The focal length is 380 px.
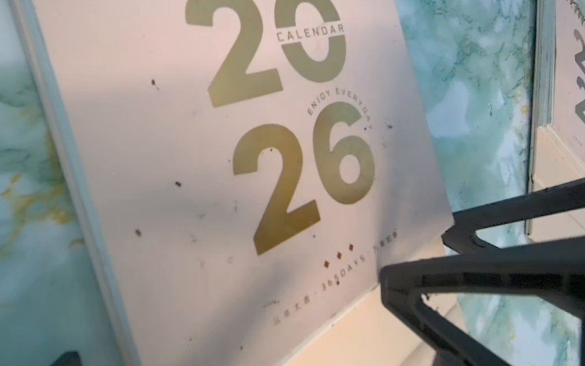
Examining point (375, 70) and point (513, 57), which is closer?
point (375, 70)

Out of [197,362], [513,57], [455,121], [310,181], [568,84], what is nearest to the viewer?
[197,362]

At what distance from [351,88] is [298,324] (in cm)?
8.8

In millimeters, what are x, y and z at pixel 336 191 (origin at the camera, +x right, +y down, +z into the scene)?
(16, 2, 149)

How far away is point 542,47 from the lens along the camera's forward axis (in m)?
0.319

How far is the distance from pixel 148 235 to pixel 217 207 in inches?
0.88

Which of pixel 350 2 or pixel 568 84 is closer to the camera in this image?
pixel 350 2

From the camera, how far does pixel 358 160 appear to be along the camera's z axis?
158 mm

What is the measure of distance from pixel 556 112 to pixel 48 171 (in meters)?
0.334

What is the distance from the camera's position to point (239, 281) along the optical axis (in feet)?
0.386

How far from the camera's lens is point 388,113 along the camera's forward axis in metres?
0.174

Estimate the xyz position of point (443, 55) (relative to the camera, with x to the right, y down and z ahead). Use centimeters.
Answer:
(8.6, -7.0, 23.0)

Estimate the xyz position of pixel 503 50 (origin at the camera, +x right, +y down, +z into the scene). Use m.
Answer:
(0.147, -0.088, 0.285)

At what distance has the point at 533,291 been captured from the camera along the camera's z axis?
117 mm

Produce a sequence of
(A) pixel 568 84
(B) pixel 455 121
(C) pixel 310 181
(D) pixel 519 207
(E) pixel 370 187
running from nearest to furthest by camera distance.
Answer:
(C) pixel 310 181, (E) pixel 370 187, (D) pixel 519 207, (B) pixel 455 121, (A) pixel 568 84

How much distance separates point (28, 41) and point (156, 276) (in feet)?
0.217

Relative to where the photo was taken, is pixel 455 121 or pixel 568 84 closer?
pixel 455 121

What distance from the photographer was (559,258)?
11.1cm

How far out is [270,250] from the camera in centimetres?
12.6

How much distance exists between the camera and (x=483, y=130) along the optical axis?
25.3 centimetres

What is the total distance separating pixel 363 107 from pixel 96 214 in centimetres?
11.2

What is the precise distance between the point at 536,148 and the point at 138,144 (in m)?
0.288

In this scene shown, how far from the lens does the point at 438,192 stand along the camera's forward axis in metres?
0.196
